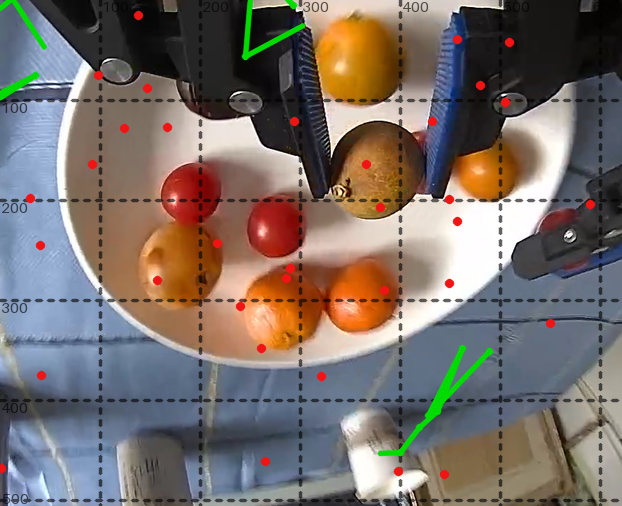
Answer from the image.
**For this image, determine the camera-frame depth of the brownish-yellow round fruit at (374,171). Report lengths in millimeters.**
It's 115 mm away.

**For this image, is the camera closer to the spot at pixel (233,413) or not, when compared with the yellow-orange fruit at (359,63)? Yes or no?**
No.

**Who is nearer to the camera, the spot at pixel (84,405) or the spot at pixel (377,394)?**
Looks like the spot at pixel (84,405).

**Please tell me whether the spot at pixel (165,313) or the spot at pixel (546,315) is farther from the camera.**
That would be the spot at pixel (546,315).

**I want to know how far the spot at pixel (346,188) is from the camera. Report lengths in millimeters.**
That's 119 mm.

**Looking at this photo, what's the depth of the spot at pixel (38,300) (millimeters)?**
That's 227 mm.

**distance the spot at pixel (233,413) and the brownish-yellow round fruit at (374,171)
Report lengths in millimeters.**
About 307 mm apart.

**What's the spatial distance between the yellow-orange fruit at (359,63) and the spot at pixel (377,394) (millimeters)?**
The distance is about 338 mm.

